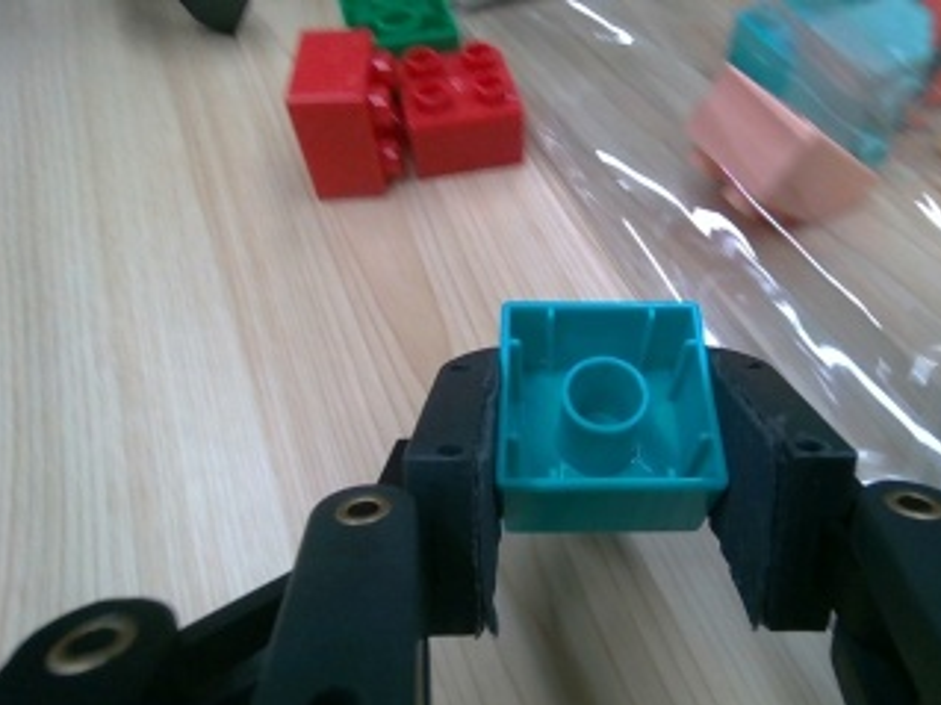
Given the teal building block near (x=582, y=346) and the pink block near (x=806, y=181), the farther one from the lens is the pink block.
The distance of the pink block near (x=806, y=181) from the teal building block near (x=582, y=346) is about nine centimetres.
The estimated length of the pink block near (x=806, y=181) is five centimetres.
